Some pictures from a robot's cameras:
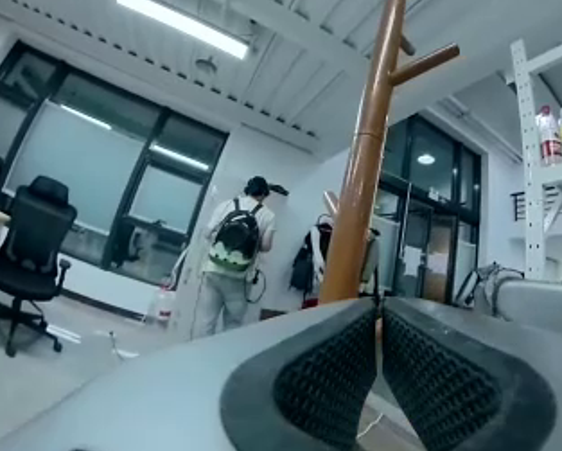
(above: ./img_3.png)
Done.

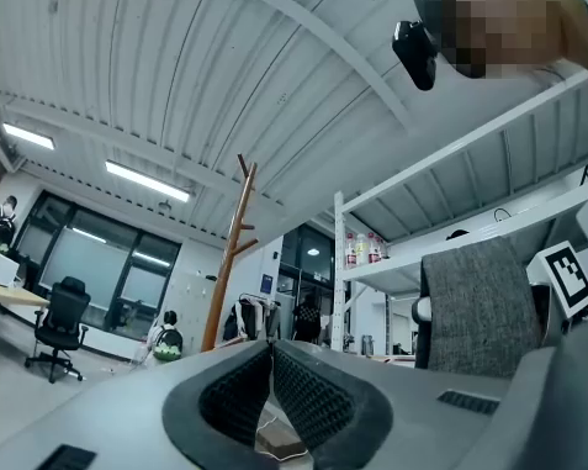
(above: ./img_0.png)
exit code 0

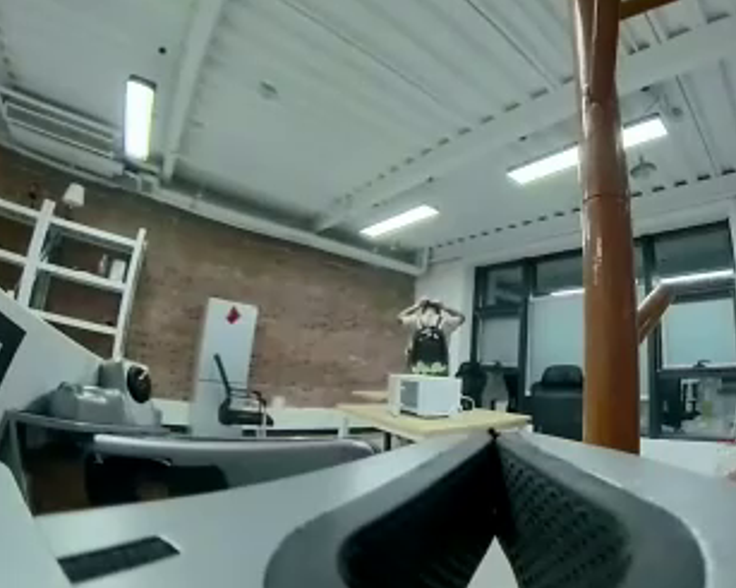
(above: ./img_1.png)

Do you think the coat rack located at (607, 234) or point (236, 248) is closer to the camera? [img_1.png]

coat rack located at (607, 234)

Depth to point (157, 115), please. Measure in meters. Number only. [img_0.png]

1.51

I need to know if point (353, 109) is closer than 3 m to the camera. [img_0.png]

yes

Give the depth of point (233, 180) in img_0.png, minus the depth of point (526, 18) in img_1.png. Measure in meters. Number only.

0.94

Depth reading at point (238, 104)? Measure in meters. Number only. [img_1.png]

2.82

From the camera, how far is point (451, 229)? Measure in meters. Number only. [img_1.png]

4.75

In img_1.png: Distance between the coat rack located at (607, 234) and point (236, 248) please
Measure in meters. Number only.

4.76

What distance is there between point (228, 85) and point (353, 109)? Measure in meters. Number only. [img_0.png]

1.15

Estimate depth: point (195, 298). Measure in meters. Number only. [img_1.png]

4.31

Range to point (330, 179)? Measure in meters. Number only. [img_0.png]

2.34

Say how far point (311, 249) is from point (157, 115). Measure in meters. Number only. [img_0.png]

5.17

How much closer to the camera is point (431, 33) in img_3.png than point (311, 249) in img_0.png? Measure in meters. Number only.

4.45

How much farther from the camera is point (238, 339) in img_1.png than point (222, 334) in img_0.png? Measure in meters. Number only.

0.76

